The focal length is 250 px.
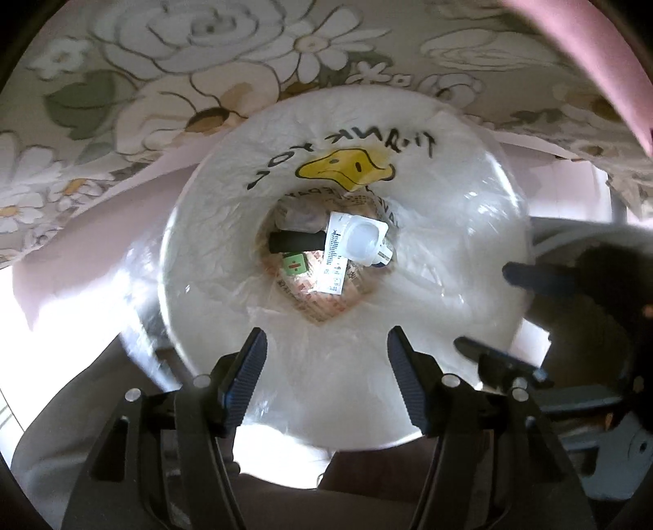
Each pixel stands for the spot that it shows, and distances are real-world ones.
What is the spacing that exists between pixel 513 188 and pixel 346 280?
0.30m

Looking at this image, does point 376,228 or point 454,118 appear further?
point 376,228

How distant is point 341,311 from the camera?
1.307 ft

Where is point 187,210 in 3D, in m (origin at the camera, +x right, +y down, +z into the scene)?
(-0.078, -0.033, 0.119)

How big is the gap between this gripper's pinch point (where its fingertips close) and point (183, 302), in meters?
0.09

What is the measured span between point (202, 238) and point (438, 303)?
0.23m

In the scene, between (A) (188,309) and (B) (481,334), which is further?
(B) (481,334)

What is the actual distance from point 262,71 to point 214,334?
164 millimetres

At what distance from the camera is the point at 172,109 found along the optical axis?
7.7cm

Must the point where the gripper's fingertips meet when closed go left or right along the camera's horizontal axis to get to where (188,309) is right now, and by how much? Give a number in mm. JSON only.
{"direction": "left", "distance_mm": 90}

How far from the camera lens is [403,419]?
181mm

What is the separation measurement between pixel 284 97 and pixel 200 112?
0.05 metres

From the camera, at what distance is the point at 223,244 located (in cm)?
19.8

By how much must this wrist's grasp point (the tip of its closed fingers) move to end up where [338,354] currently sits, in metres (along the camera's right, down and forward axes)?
(0.011, 0.063, 0.148)

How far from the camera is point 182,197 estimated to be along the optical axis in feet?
0.36

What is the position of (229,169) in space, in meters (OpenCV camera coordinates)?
(-0.060, -0.061, 0.133)

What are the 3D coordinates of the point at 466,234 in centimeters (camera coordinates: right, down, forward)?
(12.3, -3.2, 19.8)

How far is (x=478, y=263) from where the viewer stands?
0.19 m

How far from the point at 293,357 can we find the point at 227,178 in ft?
0.59

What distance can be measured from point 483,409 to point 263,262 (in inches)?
13.32

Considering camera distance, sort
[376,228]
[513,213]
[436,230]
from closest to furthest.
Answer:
1. [513,213]
2. [436,230]
3. [376,228]

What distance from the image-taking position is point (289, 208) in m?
0.34

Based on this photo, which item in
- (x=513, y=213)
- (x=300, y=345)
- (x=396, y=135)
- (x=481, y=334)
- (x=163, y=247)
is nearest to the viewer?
(x=163, y=247)

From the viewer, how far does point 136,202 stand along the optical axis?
33.9 centimetres

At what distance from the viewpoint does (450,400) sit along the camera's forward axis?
0.214 ft

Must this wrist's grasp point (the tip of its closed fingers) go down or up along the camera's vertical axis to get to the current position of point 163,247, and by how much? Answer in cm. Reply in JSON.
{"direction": "up", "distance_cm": 4.7}

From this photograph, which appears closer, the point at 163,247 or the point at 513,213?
the point at 163,247
